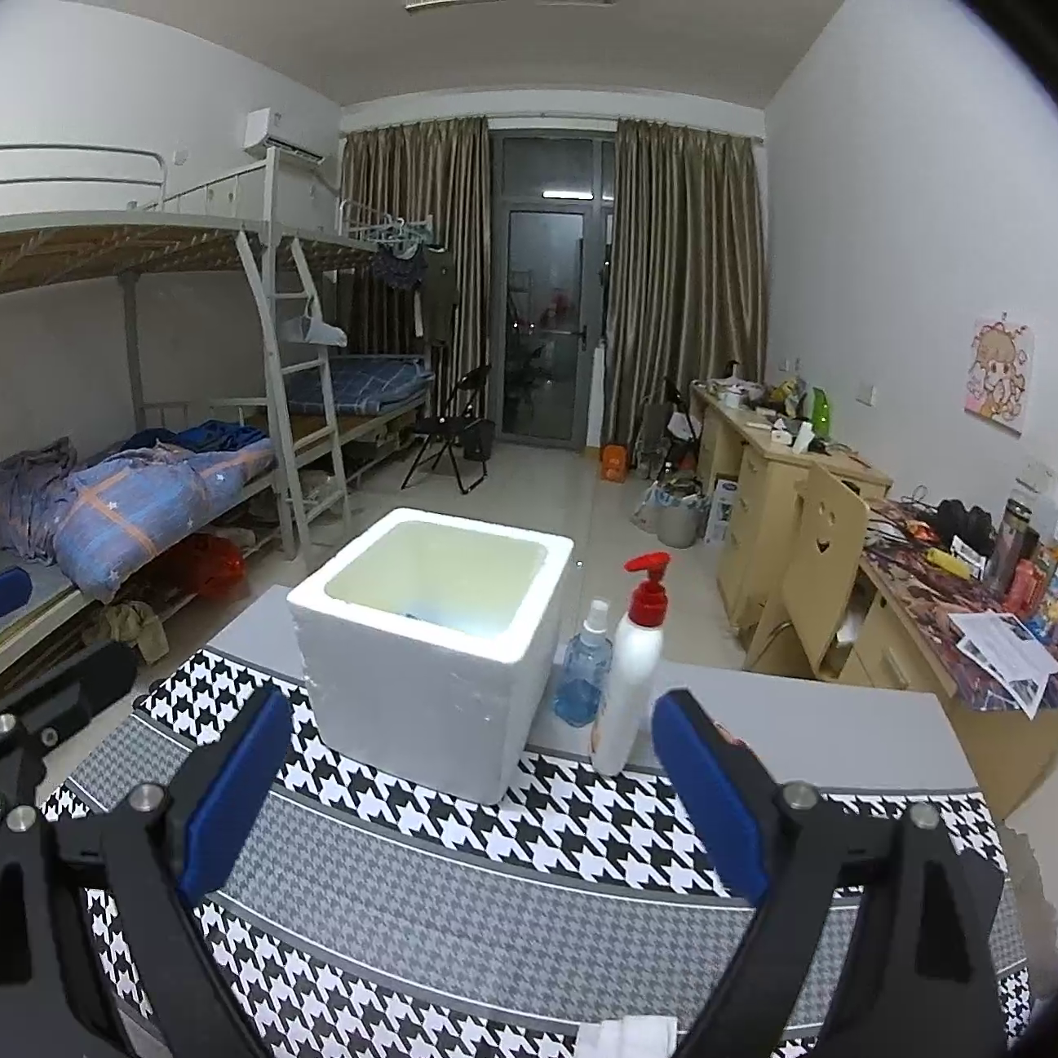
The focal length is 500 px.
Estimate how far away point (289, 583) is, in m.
2.056
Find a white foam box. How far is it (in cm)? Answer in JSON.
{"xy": [422, 678], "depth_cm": 31.9}
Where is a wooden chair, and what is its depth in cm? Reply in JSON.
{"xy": [821, 562], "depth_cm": 98.0}
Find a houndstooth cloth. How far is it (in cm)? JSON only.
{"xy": [471, 882], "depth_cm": 30.5}
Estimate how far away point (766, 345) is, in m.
2.956
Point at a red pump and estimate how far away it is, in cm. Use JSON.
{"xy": [634, 678], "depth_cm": 34.2}
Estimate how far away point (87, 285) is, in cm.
159.0
